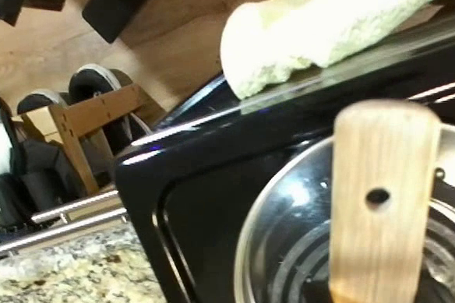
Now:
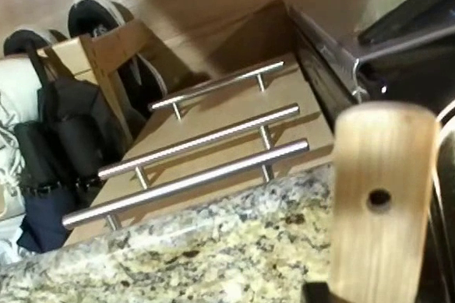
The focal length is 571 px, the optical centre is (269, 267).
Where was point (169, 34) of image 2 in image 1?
[162, 96]
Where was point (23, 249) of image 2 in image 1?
hidden
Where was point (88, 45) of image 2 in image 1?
[58, 112]
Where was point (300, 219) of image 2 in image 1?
[117, 259]
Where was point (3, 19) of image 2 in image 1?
[25, 84]
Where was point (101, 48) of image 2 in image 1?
[75, 113]
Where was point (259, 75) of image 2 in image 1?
hidden
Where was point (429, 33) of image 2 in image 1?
[179, 125]
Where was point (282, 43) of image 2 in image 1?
hidden
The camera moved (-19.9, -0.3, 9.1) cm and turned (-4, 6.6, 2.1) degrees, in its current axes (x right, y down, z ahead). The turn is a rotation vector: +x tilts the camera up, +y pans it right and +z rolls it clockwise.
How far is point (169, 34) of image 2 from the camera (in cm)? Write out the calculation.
Match in image 1: (162, 96)
Lens distortion: small
Without the rotation = (162, 96) rotated by (4, -6.6, -2.1) degrees = (81, 51)
Parallax in x = 81 - 169 = -88 px
Pixels from centre = 81 - 269 = -188 px
Depth = (focal length × move right - pixels from centre × move ahead) / parallax = (571 × (-19.9) - (-188) × 9.1) / (-88) = (-11362.9 - (-1710.8)) / (-88) = -9652.1 / (-88) = 109.7 cm
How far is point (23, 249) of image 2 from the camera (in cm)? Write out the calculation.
Match in image 1: hidden, so can't triangulate
Depth ≈ 74.6 cm
